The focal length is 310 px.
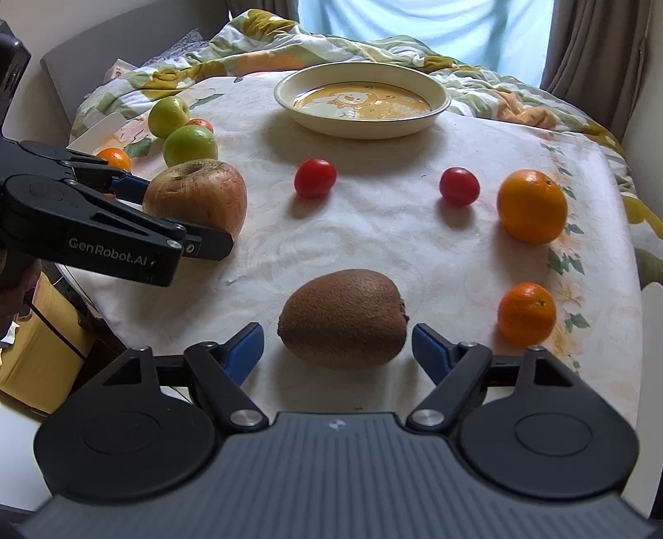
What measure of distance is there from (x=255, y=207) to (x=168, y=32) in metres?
1.515

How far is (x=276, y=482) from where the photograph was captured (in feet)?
0.129

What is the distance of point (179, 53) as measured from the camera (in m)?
1.045

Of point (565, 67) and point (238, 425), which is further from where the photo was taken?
point (565, 67)

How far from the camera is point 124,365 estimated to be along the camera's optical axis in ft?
0.230

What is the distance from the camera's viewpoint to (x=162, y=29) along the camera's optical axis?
1.003m

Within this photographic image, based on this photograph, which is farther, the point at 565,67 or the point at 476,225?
the point at 565,67

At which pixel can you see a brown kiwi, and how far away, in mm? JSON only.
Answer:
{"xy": [343, 317], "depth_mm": 131}

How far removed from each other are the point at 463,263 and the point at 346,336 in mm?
106

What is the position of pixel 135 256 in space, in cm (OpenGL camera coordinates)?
(-8.2, -0.1, -10.7)

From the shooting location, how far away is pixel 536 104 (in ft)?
2.618

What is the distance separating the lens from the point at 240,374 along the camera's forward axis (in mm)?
106

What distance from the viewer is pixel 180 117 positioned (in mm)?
302

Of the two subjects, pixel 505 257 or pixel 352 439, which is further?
pixel 505 257

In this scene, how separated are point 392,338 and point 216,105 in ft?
1.287

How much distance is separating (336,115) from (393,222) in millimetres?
164

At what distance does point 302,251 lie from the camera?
203mm

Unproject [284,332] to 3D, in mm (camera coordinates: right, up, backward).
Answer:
(-24, -37, -142)
